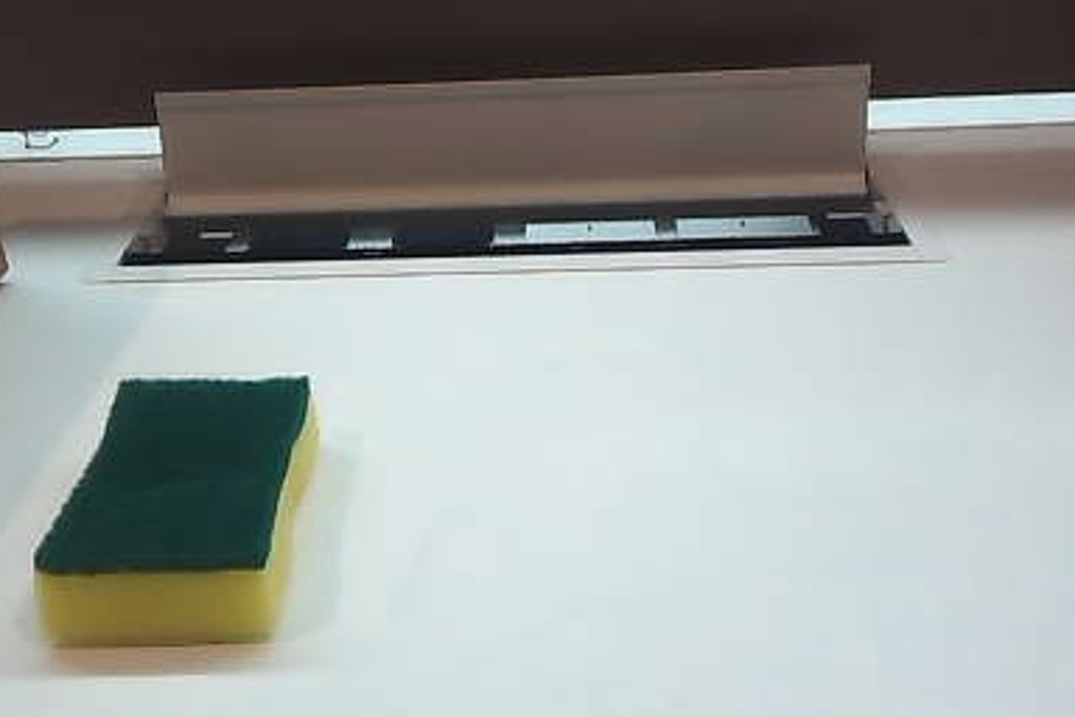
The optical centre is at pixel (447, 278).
[request] How is the sponge positioned relative to the camera? Give its x, y, z in cm, where the axes are x right, y down, z forward.
[reply] [-8.3, 7.9, 37.6]
